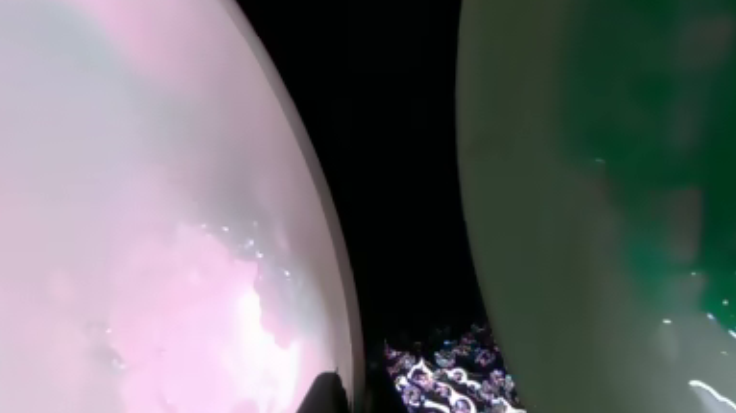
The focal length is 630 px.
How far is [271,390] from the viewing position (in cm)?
10.7

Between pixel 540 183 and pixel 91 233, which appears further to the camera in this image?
pixel 91 233

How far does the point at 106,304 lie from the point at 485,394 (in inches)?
2.68

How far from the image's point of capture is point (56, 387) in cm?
11.5

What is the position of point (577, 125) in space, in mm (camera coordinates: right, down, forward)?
(28, -11, 86)

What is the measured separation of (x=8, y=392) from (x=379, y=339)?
7.4cm

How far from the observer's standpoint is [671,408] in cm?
9.1

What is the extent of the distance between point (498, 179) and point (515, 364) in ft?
0.093

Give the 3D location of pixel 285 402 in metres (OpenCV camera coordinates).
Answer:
(-0.014, 0.033, 0.107)

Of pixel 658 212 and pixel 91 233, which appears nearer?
pixel 658 212

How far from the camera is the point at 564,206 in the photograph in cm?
8.9

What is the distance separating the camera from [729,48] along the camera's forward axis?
8.0 cm

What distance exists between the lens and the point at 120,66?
9.7cm

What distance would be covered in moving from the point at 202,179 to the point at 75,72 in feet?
0.087

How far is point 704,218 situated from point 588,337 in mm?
23

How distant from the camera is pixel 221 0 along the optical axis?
0.308 feet

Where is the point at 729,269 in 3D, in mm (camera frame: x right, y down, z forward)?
(51, 9, 89)

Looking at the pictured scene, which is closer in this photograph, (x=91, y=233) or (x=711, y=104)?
(x=711, y=104)

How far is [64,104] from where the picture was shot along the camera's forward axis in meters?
0.101

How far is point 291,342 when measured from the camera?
104 mm
